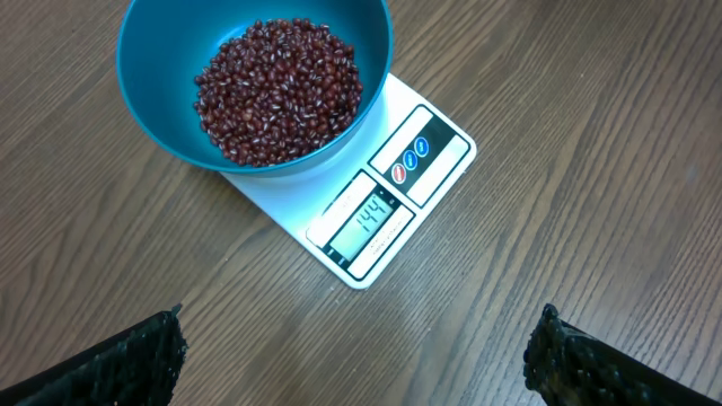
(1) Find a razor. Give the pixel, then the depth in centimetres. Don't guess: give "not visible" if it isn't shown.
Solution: not visible
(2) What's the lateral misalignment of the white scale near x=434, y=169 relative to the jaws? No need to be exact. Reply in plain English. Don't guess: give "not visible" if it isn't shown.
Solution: Maybe 6 cm right.
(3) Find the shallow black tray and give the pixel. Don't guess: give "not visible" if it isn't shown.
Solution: not visible
